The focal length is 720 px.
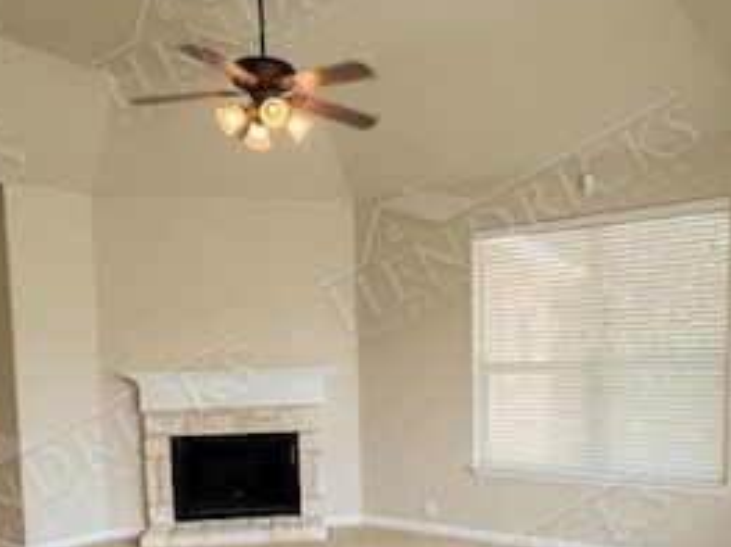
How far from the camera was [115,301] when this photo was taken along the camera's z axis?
237 inches

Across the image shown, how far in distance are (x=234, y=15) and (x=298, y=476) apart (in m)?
3.38

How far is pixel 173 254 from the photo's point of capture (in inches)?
240

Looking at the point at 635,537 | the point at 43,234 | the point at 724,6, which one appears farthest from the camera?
the point at 43,234

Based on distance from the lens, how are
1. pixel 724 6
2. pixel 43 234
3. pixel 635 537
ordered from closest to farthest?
1. pixel 724 6
2. pixel 635 537
3. pixel 43 234

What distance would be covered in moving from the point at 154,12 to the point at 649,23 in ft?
8.79

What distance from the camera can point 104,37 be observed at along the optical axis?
469 centimetres

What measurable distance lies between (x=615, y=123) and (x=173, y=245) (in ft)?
11.4

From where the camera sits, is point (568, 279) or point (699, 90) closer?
point (699, 90)

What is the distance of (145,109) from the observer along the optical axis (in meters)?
5.43

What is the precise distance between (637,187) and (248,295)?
310 centimetres

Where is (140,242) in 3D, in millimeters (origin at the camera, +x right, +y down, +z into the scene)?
(-1791, -174, 6086)

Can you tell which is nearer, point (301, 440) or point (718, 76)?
point (718, 76)

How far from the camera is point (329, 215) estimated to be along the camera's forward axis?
6.22m

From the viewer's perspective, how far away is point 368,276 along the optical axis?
6.12 metres

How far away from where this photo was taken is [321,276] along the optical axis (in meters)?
6.17

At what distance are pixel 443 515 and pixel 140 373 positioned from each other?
2.69 m

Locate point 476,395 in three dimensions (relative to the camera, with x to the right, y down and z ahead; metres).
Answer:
(0.87, 0.98, 5.50)

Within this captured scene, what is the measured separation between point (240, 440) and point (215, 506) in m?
0.59

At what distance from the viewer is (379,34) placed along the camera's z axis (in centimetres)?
463

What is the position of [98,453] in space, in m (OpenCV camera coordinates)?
(-2.15, 1.50, 5.80)

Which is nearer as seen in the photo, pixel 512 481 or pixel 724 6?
pixel 724 6

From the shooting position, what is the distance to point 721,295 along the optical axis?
450 cm
